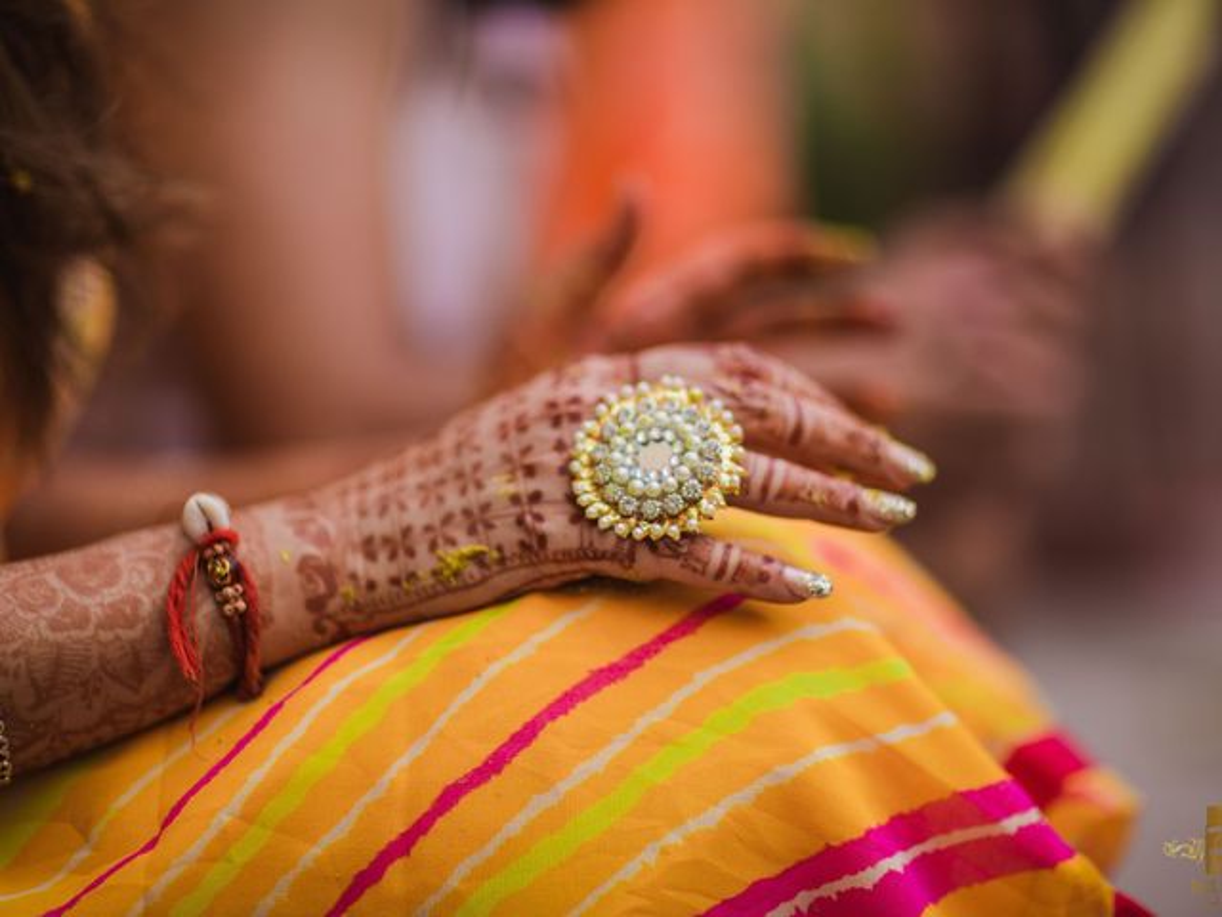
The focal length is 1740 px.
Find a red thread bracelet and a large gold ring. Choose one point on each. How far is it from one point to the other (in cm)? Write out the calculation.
Red thread bracelet: at (224, 597), depth ≈ 45.7 cm
Large gold ring: at (657, 461), depth ≈ 45.3 cm
Gap across the image ≈ 11.9 cm
Depth gap = 45.7 - 45.3 = 0.4 cm
Distance = √(gap across the image² + depth gap²) = √(11.9² + 0.4²) = 11.9 cm
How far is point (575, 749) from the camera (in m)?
0.440
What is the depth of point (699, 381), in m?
0.472
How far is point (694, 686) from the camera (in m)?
0.450
